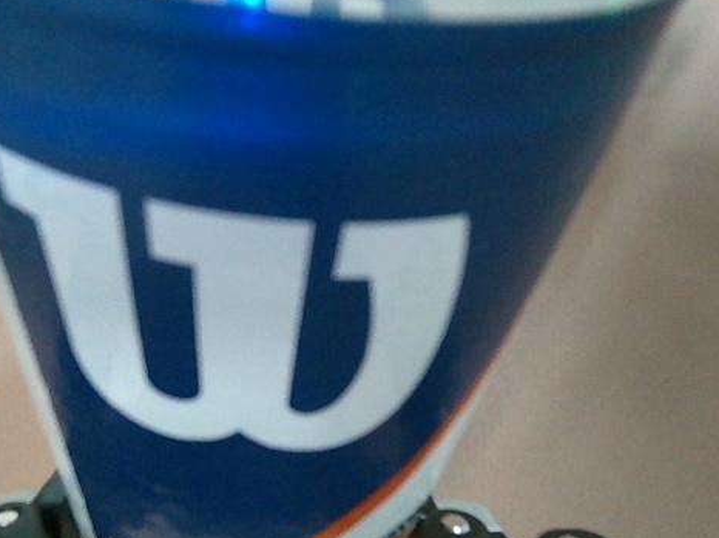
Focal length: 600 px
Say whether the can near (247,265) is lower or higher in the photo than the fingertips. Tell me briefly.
The can near (247,265) is higher in the photo.
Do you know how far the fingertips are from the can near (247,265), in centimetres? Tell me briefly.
Around 12.7 cm to the can near (247,265).
